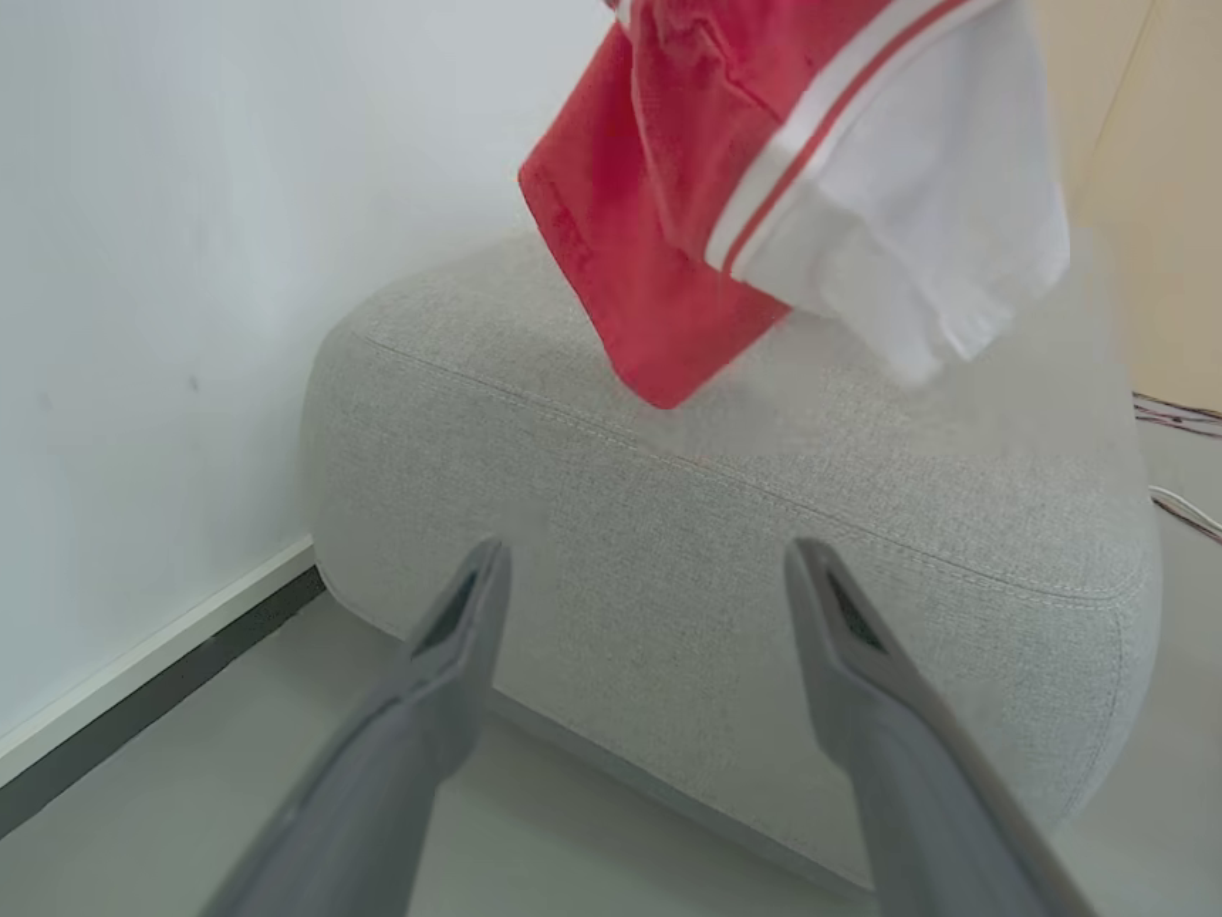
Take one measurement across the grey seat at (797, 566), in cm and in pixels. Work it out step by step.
Real size ≈ 50.6 cm
Edges: (316, 540), (1158, 586)
Size in pixels = √((1158 − 316)² + (586 − 540)²) = 843 px
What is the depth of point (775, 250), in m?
0.221
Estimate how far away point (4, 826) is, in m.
0.444
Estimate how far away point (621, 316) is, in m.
0.302
